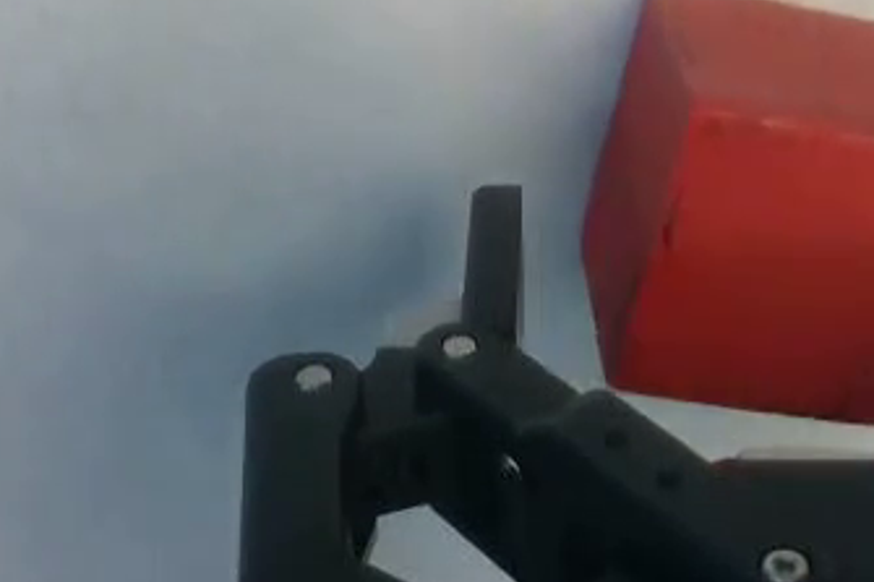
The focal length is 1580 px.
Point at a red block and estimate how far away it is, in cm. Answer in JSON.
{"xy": [804, 181], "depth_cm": 22.3}
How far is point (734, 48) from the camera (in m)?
0.237
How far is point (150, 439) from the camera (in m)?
0.300
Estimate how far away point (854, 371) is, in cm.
24.3
